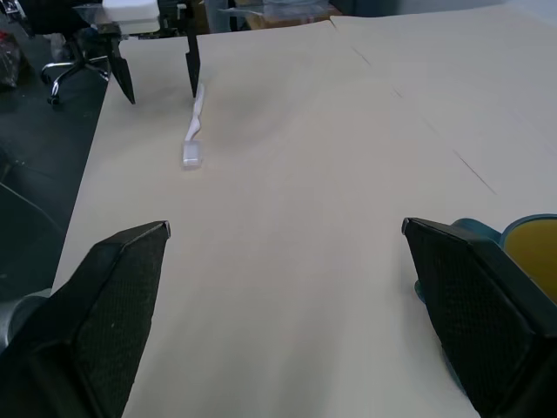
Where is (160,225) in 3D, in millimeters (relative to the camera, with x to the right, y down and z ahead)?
(-33, 5, 100)

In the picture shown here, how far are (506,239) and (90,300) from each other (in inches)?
7.71

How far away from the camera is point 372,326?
0.233m

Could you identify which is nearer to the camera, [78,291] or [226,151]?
[78,291]

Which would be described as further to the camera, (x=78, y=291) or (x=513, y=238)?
(x=513, y=238)

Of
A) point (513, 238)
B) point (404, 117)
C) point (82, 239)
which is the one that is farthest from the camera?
point (404, 117)

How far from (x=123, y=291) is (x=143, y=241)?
0.016 metres

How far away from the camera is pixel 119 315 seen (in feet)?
0.224

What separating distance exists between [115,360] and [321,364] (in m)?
0.177

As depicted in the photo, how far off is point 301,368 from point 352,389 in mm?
33

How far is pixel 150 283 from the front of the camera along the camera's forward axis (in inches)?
3.43

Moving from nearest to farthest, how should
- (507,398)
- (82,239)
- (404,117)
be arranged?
(507,398) → (82,239) → (404,117)

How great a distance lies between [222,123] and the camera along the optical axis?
1.358ft

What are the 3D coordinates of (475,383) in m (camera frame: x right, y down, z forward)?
(0.040, 0.035, 0.068)

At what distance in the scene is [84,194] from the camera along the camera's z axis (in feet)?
1.095

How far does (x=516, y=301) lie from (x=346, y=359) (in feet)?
0.582

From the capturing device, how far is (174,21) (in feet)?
1.071

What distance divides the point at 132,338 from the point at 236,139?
33.5 cm

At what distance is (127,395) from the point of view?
2.84 inches

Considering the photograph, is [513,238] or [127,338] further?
[513,238]

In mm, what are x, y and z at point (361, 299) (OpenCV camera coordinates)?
(63, 65, 248)

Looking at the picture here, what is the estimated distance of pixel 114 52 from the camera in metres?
0.350

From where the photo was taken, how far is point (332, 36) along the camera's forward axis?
626 millimetres
